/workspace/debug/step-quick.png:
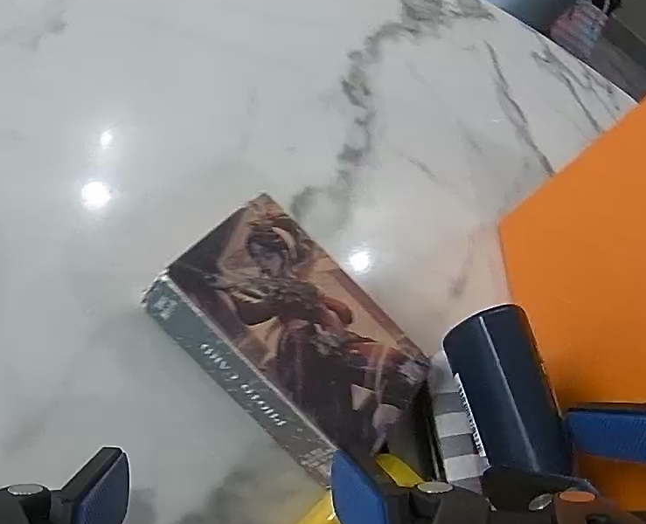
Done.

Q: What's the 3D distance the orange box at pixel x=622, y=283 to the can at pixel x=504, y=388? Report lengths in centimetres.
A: 9.1 cm
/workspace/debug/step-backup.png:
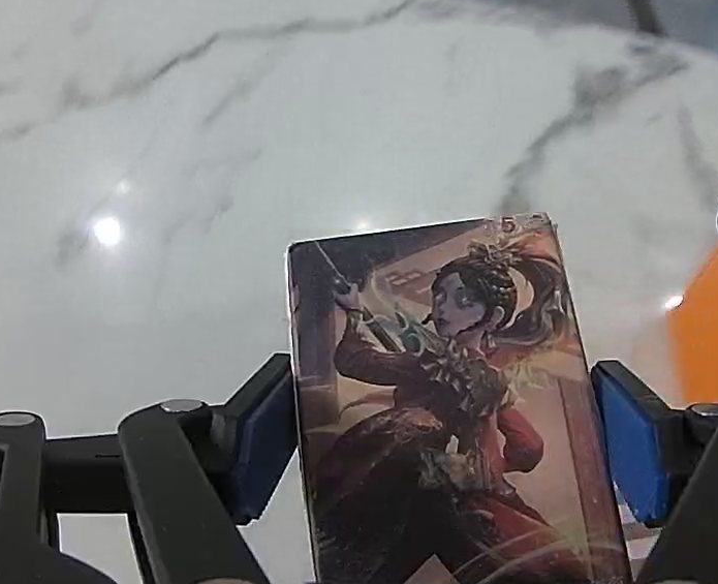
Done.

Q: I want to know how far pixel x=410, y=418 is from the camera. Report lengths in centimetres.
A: 14.5 cm
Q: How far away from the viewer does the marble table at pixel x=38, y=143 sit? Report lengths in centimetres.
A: 38.8 cm
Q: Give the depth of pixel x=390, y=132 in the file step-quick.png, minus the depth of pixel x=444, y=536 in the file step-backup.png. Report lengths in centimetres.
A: 20.0 cm
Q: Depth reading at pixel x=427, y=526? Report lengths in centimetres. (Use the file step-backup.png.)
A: 13.6 cm
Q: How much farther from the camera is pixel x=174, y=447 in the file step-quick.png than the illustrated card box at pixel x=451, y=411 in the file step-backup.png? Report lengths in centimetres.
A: 4.4 cm
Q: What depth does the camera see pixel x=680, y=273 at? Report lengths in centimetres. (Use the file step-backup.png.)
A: 41.1 cm
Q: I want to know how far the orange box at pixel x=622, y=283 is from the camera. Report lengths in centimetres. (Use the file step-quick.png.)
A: 25.7 cm
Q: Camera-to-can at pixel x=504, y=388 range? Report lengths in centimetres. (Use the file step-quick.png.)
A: 20.6 cm
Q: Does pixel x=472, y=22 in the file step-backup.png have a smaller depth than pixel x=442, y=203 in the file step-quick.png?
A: No
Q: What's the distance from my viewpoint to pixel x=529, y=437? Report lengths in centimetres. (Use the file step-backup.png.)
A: 14.1 cm
